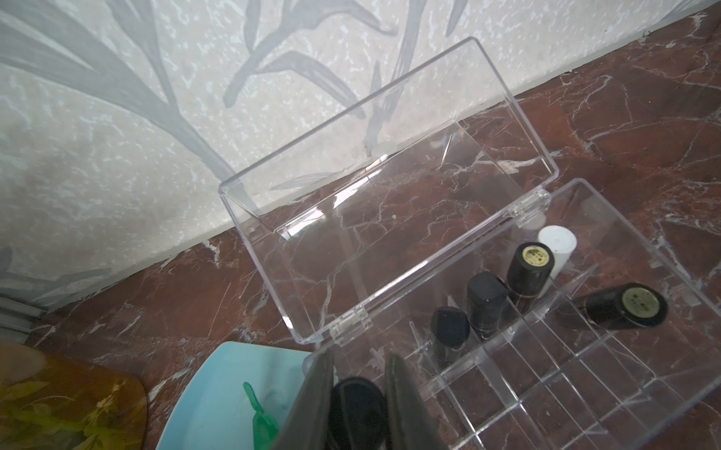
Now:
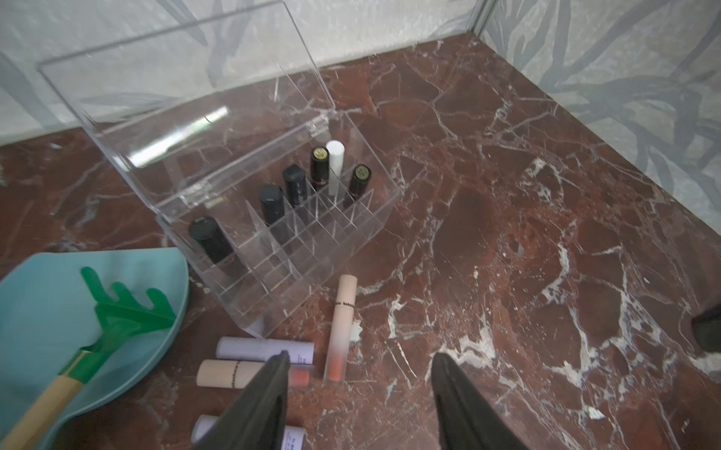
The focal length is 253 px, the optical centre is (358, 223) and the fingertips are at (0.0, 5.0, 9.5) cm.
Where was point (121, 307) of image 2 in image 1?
[270, 422]
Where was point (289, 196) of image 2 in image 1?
[474, 320]
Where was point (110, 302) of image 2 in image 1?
[263, 415]
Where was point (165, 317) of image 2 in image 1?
out of view
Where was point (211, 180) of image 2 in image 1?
[368, 304]
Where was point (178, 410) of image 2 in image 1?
out of view
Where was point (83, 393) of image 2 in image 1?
out of view
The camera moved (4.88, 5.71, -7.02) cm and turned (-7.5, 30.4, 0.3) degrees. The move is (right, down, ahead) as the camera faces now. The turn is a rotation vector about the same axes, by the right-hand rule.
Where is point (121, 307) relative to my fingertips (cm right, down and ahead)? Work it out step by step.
Same point in image 1: (270, 422)
Lens distortion: small
With the camera's turn undone = (270, 422) rotated by (7.5, -30.4, -0.3) degrees = (89, 441)
Parallax in y = 441 - 307 = 134 px
Pixels from centre = 441 - 223 = 218 px
Depth = (focal length * move down - pixels from centre * move ahead) / parallax = (253 * 5.71 - 218 * (-7.02)) / 134 = (1444.63 - (-1530.36)) / 134 = 2974.99 / 134 = 22.2 cm
Right of the camera ~ -20.9 cm
Down from the camera ~ 6.9 cm
Offset = (right, down, depth) - fingertips = (-20.9, 6.9, 22.2) - (0.0, 5.0, 9.5) = (-20.9, 1.9, 12.7) cm
Between the fingers? no
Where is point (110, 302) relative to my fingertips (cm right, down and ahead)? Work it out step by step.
Same point in image 1: (263, 415)
Lens distortion: small
With the camera's turn undone = (263, 415) rotated by (7.5, -30.4, -0.3) degrees = (75, 437)
Parallax in y = 437 - 302 = 135 px
Pixels from centre = 437 - 223 = 214 px
Depth = (focal length * move down - pixels from centre * move ahead) / parallax = (253 * 5.71 - 214 * (-7.02)) / 135 = (1444.63 - (-1502.28)) / 135 = 2946.91 / 135 = 21.8 cm
Right of the camera ~ -21.5 cm
Down from the camera ~ 6.4 cm
Offset = (right, down, depth) - fingertips = (-21.5, 6.4, 21.8) - (0.0, 5.0, 9.5) = (-21.5, 1.4, 12.3) cm
Between the fingers? no
